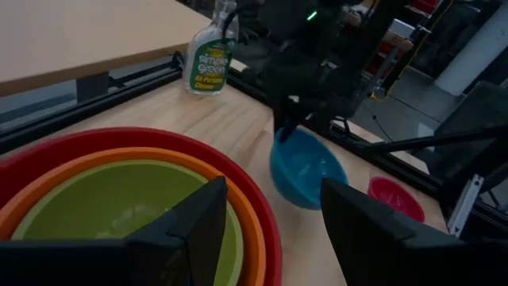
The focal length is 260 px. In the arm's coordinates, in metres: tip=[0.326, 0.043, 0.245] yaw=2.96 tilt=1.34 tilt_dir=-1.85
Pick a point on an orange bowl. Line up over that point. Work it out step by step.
Orange bowl: pixel (24, 201)
Where the gripper would land: below the picture
Error right in the picture ≈ -0.155 m
Error up in the picture ≈ 0.064 m
Picture right, in the arm's axes = (cos(yaw), sin(yaw)) = (cos(2.96), sin(2.96)) = (-0.984, 0.181)
Picture up, in the arm's axes = (-sin(yaw), cos(yaw)) = (-0.181, -0.984)
Move = error right × picture right + error up × picture up = -0.155 × (-0.984, 0.181) + 0.064 × (-0.181, -0.984) = (0.141, -0.091) m
Goal = tip + move = (0.326, 0.043) + (0.141, -0.091) = (0.467, -0.048) m
Distance to move = √(0.141² + (-0.091)²) = 0.168 m
Already lined up (within 0.02 m)? 0.168 ≥ 0.02, so no
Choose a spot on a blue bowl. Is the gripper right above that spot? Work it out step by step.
Blue bowl: pixel (304, 163)
Where the gripper would land: below the picture
Error right in the picture ≈ 0.141 m
Error up in the picture ≈ 0.271 m
Picture right, in the arm's axes = (cos(yaw), sin(yaw)) = (cos(2.96), sin(2.96)) = (-0.984, 0.181)
Picture up, in the arm's axes = (-sin(yaw), cos(yaw)) = (-0.181, -0.984)
Move = error right × picture right + error up × picture up = 0.141 × (-0.984, 0.181) + 0.271 × (-0.181, -0.984) = (-0.188, -0.241) m
Goal = tip + move = (0.326, 0.043) + (-0.188, -0.241) = (0.138, -0.198) m
Distance to move = √((-0.188)² + (-0.241)²) = 0.306 m
Lined up (within 0.02 m)? 0.306 ≥ 0.02, so no
